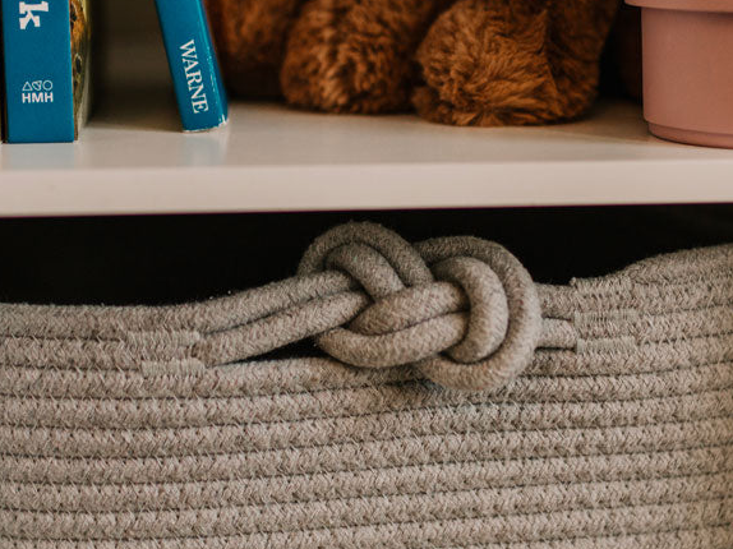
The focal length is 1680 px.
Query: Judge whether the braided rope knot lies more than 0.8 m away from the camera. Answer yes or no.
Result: no
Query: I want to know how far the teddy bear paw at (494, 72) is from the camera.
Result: 0.566 m
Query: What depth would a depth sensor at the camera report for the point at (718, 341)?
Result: 0.546 m
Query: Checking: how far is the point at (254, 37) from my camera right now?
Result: 0.610 m
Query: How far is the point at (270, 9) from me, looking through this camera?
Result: 0.611 m
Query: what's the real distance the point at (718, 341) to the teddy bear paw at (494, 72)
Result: 0.116 m
